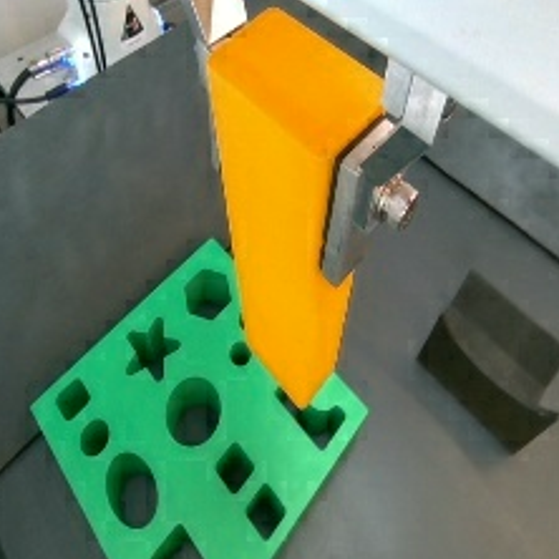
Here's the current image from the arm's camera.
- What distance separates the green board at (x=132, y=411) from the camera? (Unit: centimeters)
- Around 36.7 cm.
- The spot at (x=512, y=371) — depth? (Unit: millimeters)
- Somewhere near 452 mm.
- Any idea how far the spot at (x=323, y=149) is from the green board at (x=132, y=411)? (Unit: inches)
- About 12.6 in, straight-line.
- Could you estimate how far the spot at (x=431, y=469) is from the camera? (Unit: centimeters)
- Approximately 41.2 cm.
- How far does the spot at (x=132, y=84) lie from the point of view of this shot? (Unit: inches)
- 16.8 in or so.
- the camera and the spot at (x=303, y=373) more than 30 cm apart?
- No
